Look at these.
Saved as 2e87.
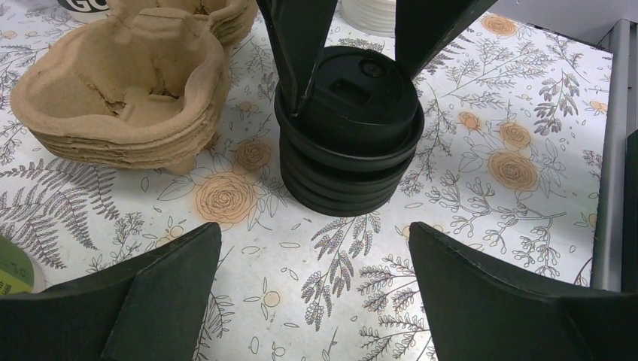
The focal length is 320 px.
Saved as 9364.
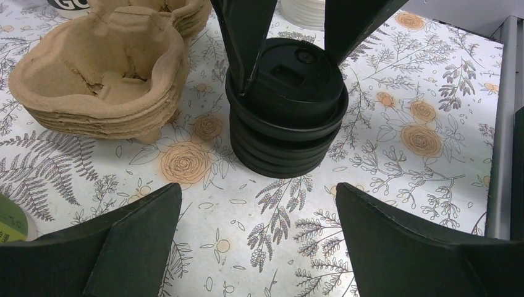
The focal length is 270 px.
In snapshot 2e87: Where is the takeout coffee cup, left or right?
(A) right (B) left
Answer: (B) left
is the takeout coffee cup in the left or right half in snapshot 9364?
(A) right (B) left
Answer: (B) left
